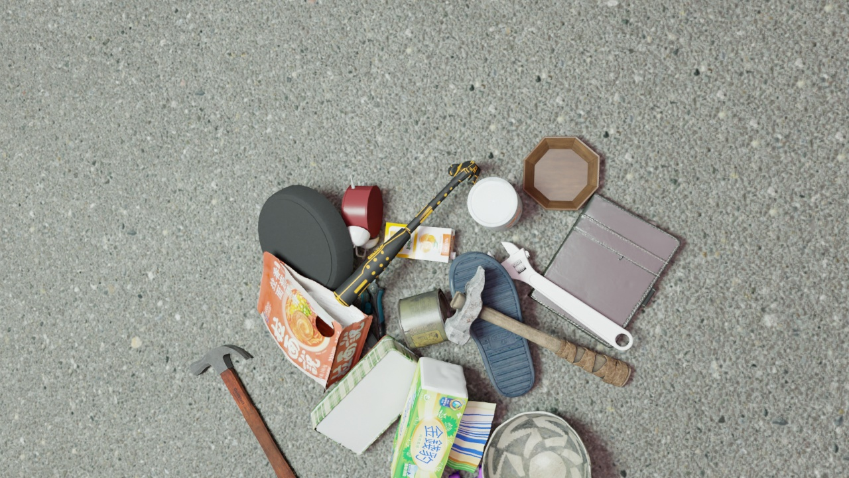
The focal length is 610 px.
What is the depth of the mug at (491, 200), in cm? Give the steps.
Opposite edges: (466, 204), (522, 204)
Real size ≈ 9.2 cm
Size in pixels = 522 − 466 = 56 px
Distance = focal length × real size / size in pixels = 610 × 9.2 / 56 = 100.2 cm
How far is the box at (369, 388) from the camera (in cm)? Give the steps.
Opposite edges: (413, 353), (329, 438)
Real size ≈ 20.5 cm
Size in pixels = √((413 − 329)² + (438 − 353)²) = 120 px
Distance = focal length × real size / size in pixels = 610 × 20.5 / 120 = 104.2 cm
